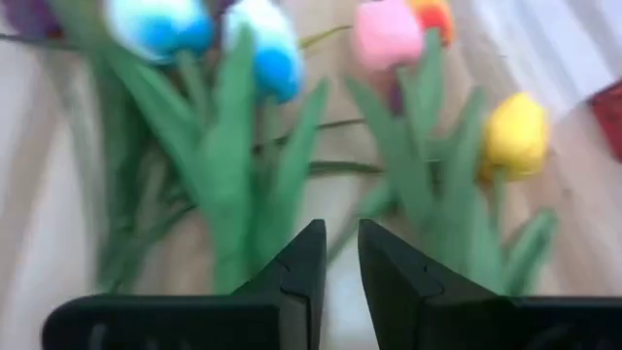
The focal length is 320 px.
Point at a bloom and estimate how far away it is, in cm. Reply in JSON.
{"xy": [158, 27], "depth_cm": 12.2}
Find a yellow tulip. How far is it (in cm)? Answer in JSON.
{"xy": [517, 136], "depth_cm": 14.0}
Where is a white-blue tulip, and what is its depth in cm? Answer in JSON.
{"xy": [279, 69], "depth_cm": 12.9}
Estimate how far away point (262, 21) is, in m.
0.128
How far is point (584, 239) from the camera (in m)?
0.165
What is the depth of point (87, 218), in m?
0.120
